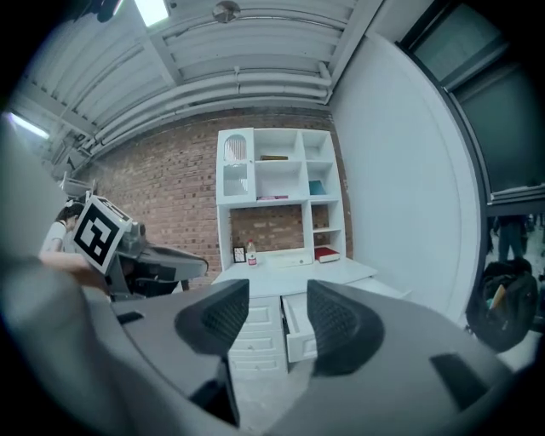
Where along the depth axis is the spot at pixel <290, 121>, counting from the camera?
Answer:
roughly 1.337 m
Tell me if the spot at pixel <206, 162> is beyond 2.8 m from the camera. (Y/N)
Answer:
N
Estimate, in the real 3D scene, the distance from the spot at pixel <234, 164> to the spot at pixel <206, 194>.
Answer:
roughly 0.512 m
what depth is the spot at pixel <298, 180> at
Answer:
roughly 1.152 m
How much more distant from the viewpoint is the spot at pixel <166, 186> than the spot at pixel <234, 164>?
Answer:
roughly 0.248 m
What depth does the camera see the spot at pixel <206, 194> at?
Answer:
roughly 1.205 m
